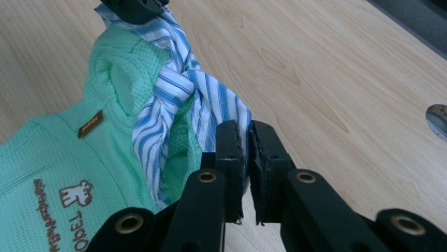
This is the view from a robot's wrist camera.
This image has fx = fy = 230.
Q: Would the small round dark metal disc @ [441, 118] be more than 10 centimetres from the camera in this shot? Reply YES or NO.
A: YES
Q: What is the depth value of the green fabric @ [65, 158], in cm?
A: roughly 19.7 centimetres
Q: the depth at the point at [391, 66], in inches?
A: roughly 10.8 inches
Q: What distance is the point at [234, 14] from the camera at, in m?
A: roughly 0.288 metres
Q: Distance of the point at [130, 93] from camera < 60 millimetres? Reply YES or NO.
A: NO
